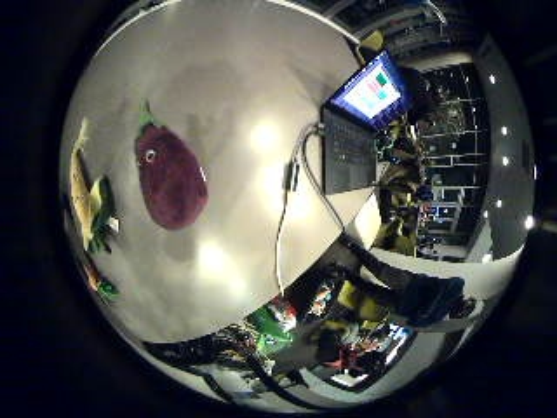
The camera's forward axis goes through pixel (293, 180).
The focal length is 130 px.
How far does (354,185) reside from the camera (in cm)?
42.2

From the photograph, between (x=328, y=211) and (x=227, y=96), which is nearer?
(x=227, y=96)

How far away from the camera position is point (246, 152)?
235 mm

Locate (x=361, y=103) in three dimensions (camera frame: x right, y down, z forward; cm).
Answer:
(20.6, -22.3, 35.4)

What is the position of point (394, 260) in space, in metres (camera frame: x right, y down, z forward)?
(1.512, 1.323, 1.446)

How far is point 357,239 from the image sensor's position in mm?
1218

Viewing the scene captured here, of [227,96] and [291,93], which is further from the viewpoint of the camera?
[291,93]

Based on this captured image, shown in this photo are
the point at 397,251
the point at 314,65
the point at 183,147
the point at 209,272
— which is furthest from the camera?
the point at 397,251

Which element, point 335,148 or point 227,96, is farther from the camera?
point 335,148

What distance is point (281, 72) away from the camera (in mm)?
284

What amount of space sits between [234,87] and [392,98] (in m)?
0.477

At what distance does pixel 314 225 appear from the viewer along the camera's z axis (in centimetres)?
32.8

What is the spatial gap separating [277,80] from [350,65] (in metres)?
0.555

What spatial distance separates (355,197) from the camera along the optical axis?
45.7 cm

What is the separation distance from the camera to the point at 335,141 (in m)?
0.365

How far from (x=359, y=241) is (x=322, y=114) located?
138.5cm

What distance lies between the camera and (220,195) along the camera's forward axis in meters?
0.205

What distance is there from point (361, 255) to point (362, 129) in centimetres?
117.9

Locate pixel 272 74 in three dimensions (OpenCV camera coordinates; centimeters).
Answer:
(-5.8, -24.7, 26.9)

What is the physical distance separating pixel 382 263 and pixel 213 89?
4.748 feet

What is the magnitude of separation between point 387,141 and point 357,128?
23.6 cm

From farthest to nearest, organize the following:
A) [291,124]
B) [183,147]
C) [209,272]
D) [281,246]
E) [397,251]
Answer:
[397,251], [291,124], [281,246], [209,272], [183,147]

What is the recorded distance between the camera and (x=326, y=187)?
1.109 ft
